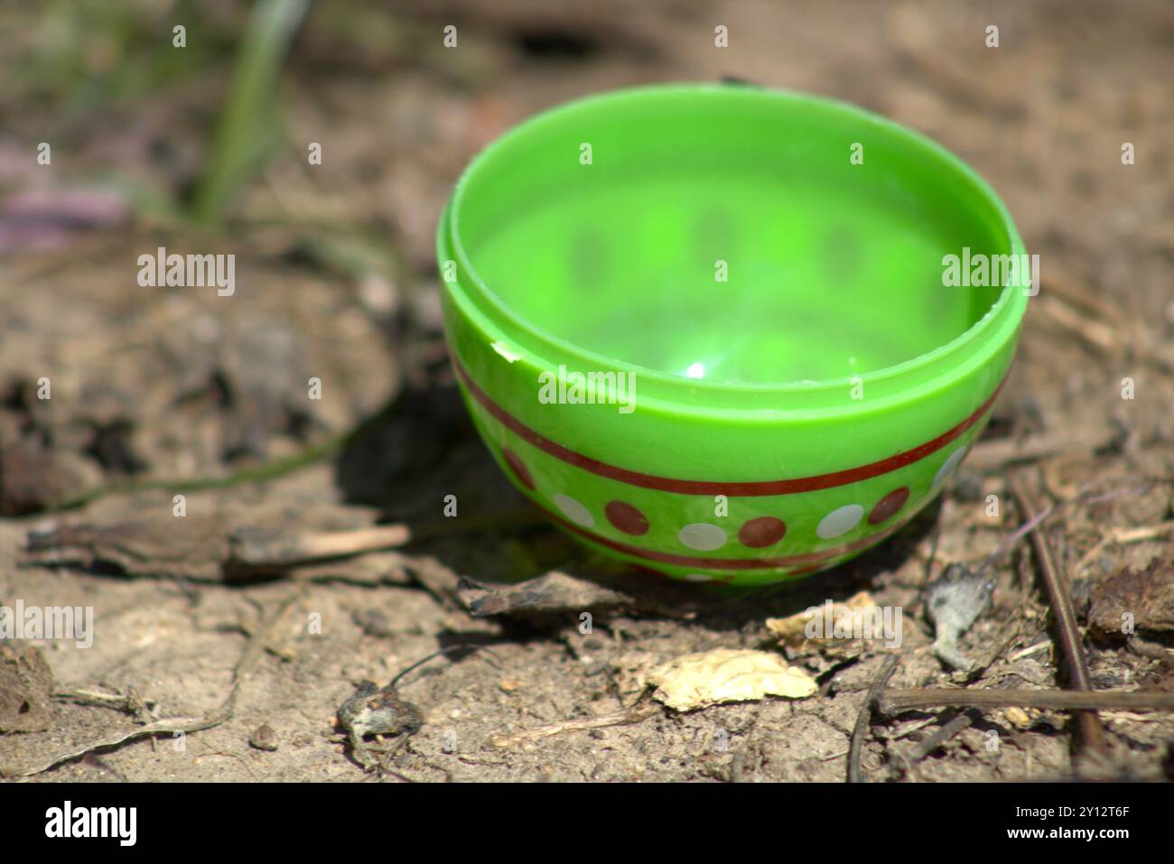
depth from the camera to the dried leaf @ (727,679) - 0.14 m
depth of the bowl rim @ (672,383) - 0.13 m
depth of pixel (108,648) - 0.15 m
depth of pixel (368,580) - 0.16 m
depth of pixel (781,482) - 0.13 m
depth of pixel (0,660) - 0.14 m
